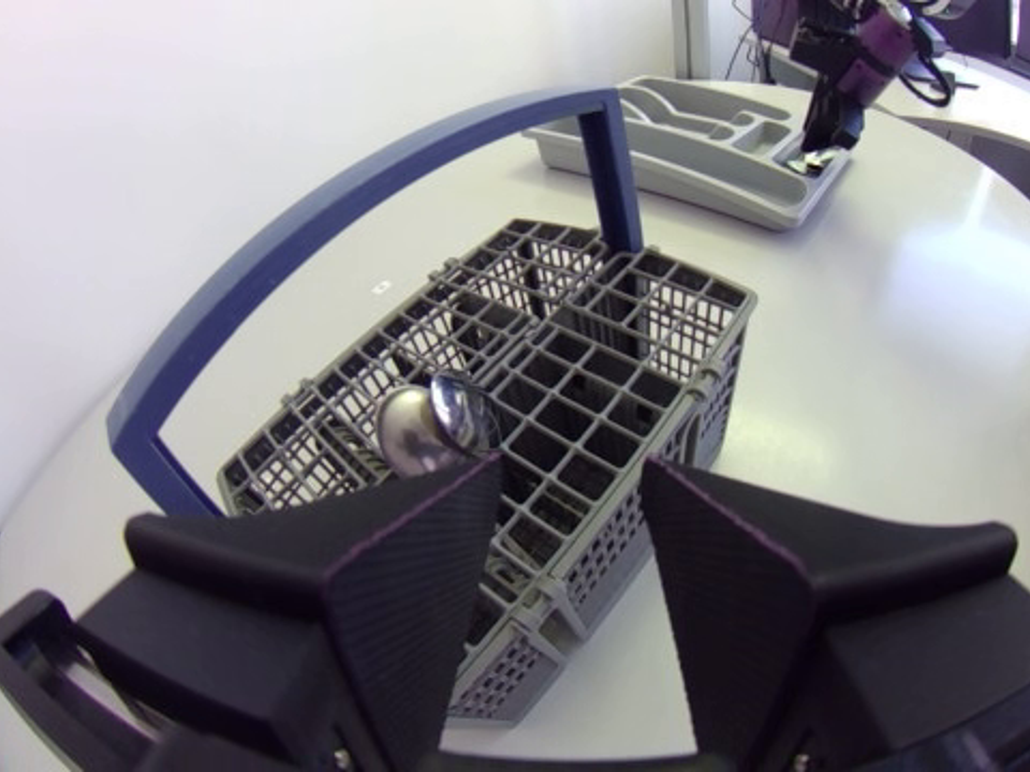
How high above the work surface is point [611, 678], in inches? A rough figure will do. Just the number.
0
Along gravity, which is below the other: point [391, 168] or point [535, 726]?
point [535, 726]
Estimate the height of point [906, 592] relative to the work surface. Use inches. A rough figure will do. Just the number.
8
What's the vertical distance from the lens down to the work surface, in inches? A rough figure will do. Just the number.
10
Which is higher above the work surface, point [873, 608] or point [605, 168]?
point [873, 608]
